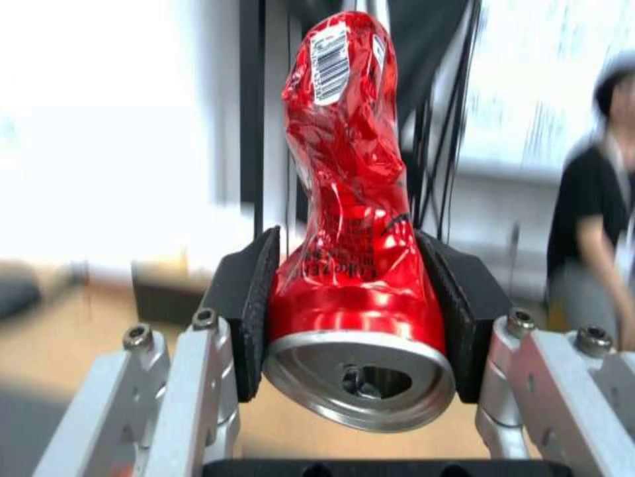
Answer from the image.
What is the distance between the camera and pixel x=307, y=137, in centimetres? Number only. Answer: 10.9
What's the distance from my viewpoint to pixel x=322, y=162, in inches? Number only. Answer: 4.3
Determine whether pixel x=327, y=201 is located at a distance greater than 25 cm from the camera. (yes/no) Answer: no
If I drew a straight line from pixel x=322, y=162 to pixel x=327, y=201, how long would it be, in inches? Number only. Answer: 0.4
